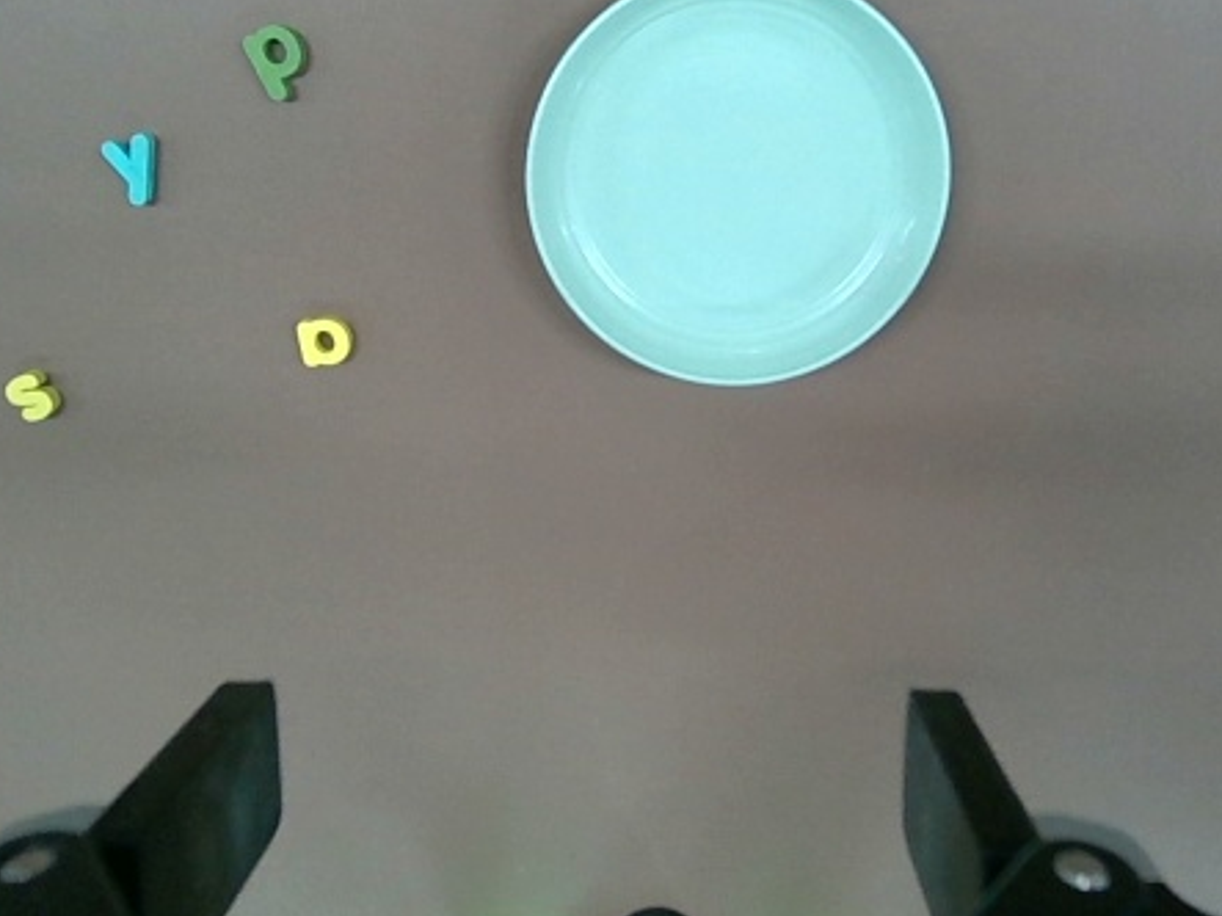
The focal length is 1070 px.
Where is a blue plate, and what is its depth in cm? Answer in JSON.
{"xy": [740, 169], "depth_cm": 51.7}
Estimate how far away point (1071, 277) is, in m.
0.54
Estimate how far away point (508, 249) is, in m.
0.53
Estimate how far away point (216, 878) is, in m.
0.13
